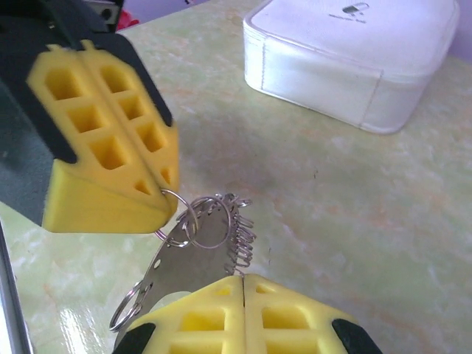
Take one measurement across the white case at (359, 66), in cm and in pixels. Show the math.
Actual span ~ 24.9 cm
Endpoints: (245, 66), (439, 66)
Span in pixels = 439 - 245 = 194 px
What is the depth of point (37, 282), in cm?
28.5
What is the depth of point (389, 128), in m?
0.377
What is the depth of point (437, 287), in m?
0.269
